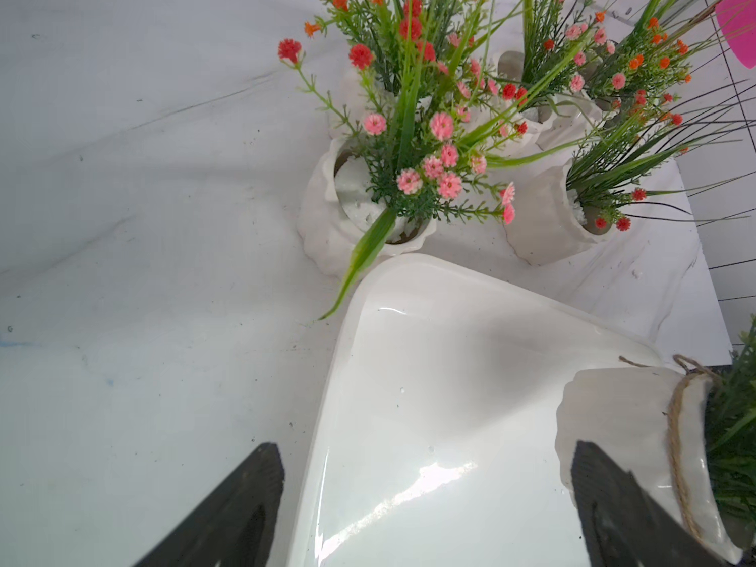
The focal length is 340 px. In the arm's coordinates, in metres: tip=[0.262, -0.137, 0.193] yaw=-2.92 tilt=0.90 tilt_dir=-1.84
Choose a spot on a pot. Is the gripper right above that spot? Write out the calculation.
Pot: at (331, 233)
Going straight down, the gripper lands at: (293, 407)
Error right in the image: about 0.000 m
Error up in the image: about 0.100 m
Image right, in the arm's axes = (cos(yaw), sin(yaw)) = (cos(-2.92), sin(-2.92)) = (-0.976, -0.220)
Image up, in the arm's axes = (-sin(yaw), cos(yaw)) = (0.220, -0.976)
Move = error right * image right + error up * image up = 0.000 * (-0.976, -0.220) + 0.100 * (0.220, -0.976) = (0.022, -0.098) m
Goal = tip + move = (0.262, -0.137) + (0.022, -0.098) = (0.284, -0.235) m
Distance to move = sqrt(0.022^2 + (-0.098)^2) = 0.100 m
Lined up (within 0.02 m)? 0.100 >= 0.02, so no
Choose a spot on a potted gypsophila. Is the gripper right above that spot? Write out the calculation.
Potted gypsophila: at (415, 156)
Going straight down, the gripper lands at: (293, 407)
Error right in the image: about 0.020 m
Error up in the image: about 0.119 m
Image right, in the arm's axes = (cos(yaw), sin(yaw)) = (cos(-2.92), sin(-2.92)) = (-0.976, -0.220)
Image up, in the arm's axes = (-sin(yaw), cos(yaw)) = (0.220, -0.976)
Move = error right * image right + error up * image up = 0.020 * (-0.976, -0.220) + 0.119 * (0.220, -0.976) = (0.007, -0.121) m
Goal = tip + move = (0.262, -0.137) + (0.007, -0.121) = (0.269, -0.258) m
Distance to move = sqrt(0.007^2 + (-0.121)^2) = 0.121 m
Lined up (within 0.02 m)? 0.121 >= 0.02, so no
